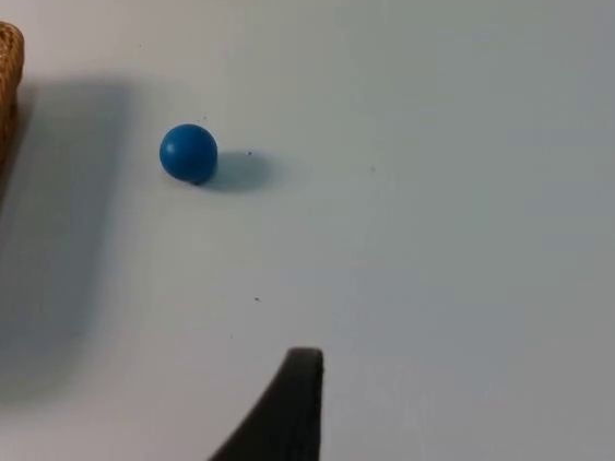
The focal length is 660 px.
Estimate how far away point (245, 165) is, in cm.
52.7
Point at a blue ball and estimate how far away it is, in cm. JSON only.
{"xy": [188, 146], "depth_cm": 48.3}
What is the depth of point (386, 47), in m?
0.620
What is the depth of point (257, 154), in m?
0.535
